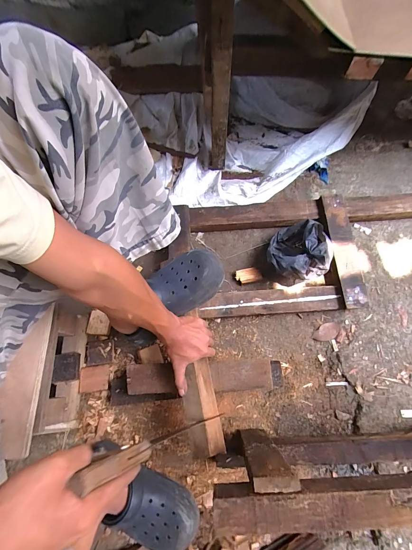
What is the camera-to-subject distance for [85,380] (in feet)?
2.202

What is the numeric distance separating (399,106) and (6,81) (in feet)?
4.025

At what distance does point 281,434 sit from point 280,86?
0.960 m

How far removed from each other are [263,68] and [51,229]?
59.6cm

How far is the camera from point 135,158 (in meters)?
0.331

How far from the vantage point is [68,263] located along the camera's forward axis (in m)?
0.294

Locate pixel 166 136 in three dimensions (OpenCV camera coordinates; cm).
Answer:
(-13.0, -46.1, 91.7)

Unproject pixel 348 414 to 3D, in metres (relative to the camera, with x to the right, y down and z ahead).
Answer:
(0.350, 0.342, 0.678)

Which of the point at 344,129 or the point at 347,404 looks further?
the point at 344,129

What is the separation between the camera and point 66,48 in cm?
24.2

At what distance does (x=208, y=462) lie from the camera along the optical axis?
635 millimetres

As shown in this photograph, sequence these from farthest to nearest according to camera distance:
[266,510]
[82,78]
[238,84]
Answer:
[238,84] > [266,510] > [82,78]

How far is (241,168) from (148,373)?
665mm

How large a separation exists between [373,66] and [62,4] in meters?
1.016

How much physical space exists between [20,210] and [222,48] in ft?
1.675

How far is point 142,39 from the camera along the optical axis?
3.390ft

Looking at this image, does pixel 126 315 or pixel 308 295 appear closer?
pixel 126 315

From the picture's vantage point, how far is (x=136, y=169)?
13.49 inches

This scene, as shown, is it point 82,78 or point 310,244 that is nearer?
point 82,78

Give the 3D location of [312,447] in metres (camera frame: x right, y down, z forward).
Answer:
(0.226, 0.367, 0.588)

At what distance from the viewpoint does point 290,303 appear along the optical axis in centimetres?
70.8

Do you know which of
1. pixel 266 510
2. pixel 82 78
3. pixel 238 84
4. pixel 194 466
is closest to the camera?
pixel 82 78

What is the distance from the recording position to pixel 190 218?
78.5 cm
